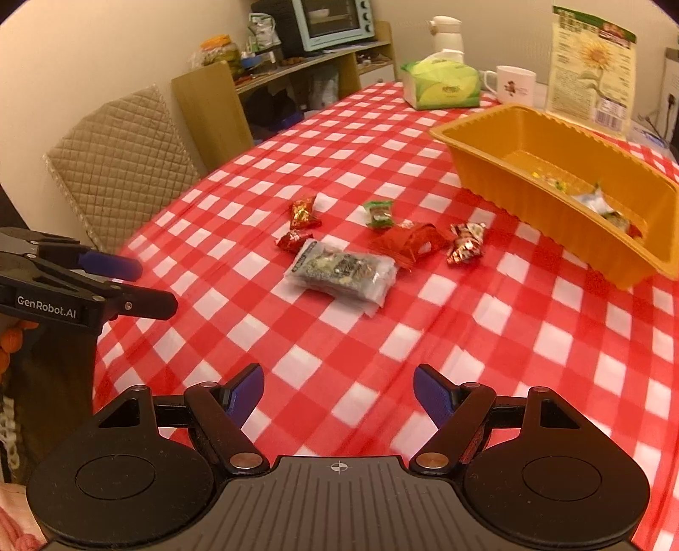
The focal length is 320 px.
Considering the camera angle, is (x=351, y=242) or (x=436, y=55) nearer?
(x=351, y=242)

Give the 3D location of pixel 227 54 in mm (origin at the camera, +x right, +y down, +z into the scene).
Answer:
(-405, -866, 856)

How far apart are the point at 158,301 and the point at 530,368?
25.0 centimetres

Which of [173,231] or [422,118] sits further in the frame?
[422,118]

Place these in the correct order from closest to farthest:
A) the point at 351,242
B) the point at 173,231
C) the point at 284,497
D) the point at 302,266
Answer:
the point at 284,497, the point at 302,266, the point at 351,242, the point at 173,231

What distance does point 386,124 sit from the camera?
479mm

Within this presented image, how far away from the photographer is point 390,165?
0.38 meters

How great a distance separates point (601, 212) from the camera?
0.24m

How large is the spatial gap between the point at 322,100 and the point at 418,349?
52.52 inches

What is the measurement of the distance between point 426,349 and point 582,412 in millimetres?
125

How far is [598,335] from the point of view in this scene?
18.7 cm

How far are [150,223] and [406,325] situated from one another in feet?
1.33

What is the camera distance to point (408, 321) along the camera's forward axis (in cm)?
23.0

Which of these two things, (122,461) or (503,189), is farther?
(503,189)

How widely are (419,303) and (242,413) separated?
0.17m

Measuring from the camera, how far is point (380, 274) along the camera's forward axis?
241 mm

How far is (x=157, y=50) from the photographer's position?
0.76 metres

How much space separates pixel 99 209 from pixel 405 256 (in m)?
0.95

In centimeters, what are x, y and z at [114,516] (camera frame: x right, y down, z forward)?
(-3.8, 3.8, 3.3)

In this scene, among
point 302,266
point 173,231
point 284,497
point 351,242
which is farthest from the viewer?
point 173,231

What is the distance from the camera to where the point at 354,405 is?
197mm

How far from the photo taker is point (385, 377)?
205 mm

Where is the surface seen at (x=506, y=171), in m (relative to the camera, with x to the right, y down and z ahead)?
(0.150, -0.109, 0.242)
